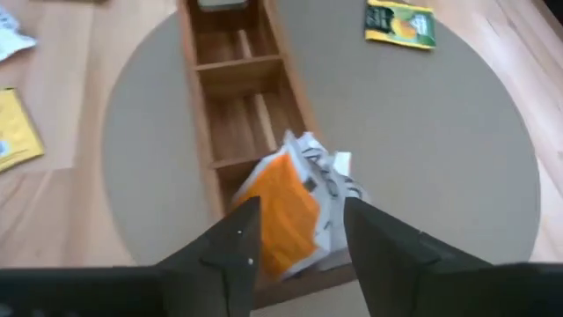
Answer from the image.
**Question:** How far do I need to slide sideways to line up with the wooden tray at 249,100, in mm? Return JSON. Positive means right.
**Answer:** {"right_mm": -36}

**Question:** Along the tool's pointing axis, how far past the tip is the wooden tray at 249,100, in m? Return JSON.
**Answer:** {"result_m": 0.151}

